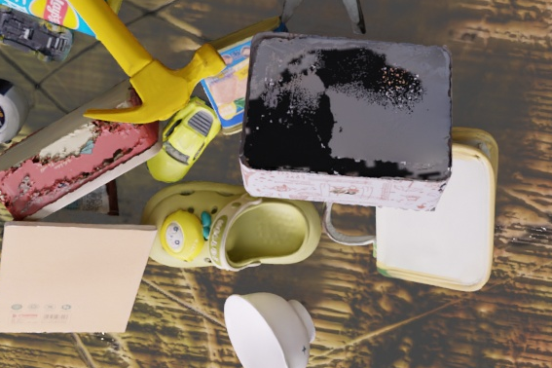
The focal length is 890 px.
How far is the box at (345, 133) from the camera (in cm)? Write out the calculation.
Endpoints: (243, 121), (451, 121)
Physical size ≈ 18.9 cm
Size in pixels = 451 - 243 = 208 px
Depth = focal length · physical size / size in pixels = 890 · 18.9 / 208 = 80.9 cm
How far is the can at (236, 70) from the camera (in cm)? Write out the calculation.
Endpoints: (274, 16), (222, 133)
Physical size ≈ 12.5 cm
Size in pixels = √((274 - 222)² + (133 - 16)²) = 128 px
Depth = focal length · physical size / size in pixels = 890 · 12.5 / 128 = 86.9 cm
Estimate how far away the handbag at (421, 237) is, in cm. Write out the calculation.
Endpoints: (324, 210), (495, 210)
Physical size ≈ 17.5 cm
Size in pixels = 495 - 324 = 171 px
Depth = focal length · physical size / size in pixels = 890 · 17.5 / 171 = 91.1 cm
